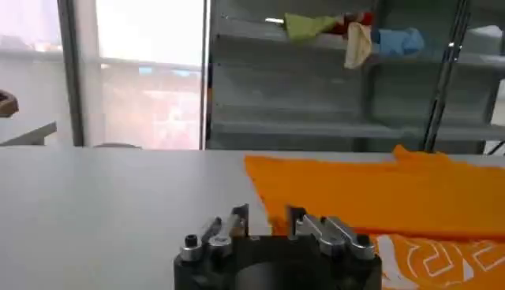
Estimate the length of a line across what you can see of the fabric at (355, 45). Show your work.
Actual size ≈ 10.0 cm
Edge pixels: (347, 44), (371, 47)
Apparent size = √((371 − 347)² + (47 − 44)²) = 24 px
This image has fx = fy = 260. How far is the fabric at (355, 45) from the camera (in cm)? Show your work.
Distance from the camera = focal length × actual size ÷ apparent size = 260 × 10.0 ÷ 24 = 108.3 cm
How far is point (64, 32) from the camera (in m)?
1.309
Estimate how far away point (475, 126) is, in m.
1.538
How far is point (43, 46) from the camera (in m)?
1.331
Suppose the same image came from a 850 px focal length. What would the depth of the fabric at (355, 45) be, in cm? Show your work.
Distance from the camera = focal length × actual size ÷ apparent size = 850 × 10.0 ÷ 24 = 354.2 cm
